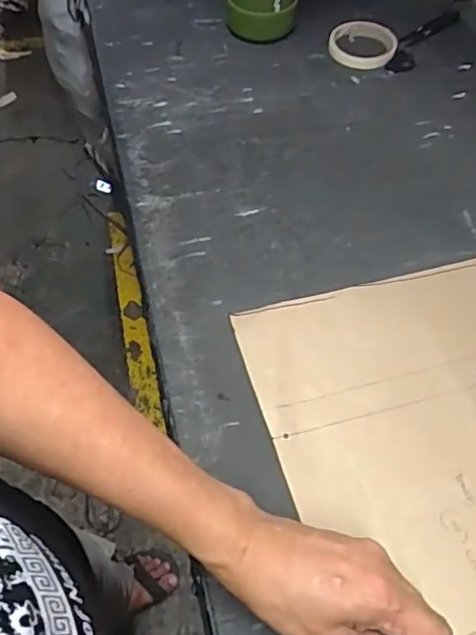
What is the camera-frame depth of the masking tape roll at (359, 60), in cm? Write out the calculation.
Edges: (327, 45), (398, 45)
True size across the line of sight ~ 9.2 cm
Size in the image = 398 - 327 = 71 px
Focal length ~ 570 px
Distance from the camera = focal length * true size / size in the image = 570 * 9.2 / 71 = 73.9 cm
